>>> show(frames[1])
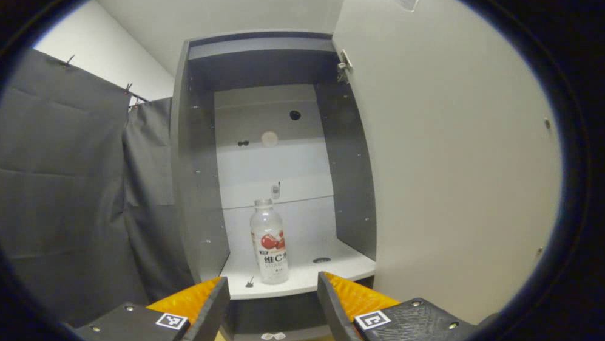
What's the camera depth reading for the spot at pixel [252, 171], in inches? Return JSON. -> {"result_in": 22.5}
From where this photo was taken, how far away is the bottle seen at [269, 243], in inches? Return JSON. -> {"result_in": 12.9}
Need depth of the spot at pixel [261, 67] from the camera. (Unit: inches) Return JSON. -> {"result_in": 16.4}
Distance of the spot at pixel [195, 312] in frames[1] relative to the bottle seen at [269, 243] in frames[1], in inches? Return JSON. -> {"result_in": 10.5}
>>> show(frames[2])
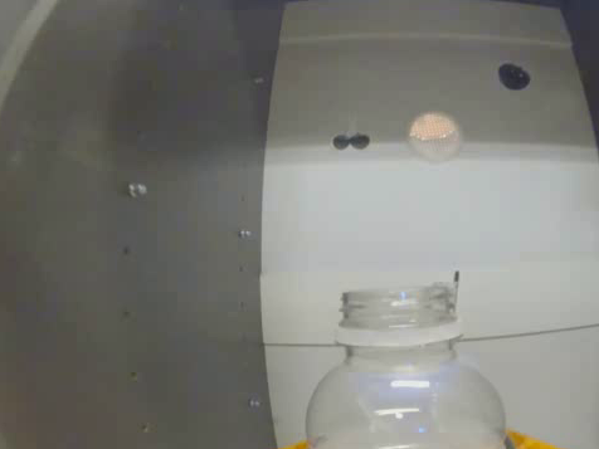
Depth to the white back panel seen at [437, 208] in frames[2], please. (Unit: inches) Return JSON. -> {"result_in": 13.4}
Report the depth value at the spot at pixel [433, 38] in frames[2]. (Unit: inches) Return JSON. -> {"result_in": 14.4}
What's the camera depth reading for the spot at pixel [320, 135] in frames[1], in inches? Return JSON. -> {"result_in": 24.3}
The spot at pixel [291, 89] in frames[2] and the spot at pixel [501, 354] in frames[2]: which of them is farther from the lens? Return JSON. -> {"result": "spot at pixel [291, 89] in frames[2]"}
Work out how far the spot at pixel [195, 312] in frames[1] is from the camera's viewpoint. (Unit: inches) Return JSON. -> {"result_in": 2.6}
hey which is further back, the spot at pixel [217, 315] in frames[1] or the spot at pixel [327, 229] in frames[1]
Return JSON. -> {"result": "spot at pixel [327, 229] in frames[1]"}
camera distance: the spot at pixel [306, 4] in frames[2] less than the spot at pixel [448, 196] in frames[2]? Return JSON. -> {"result": false}
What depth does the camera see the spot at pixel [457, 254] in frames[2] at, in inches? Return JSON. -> {"result_in": 12.9}
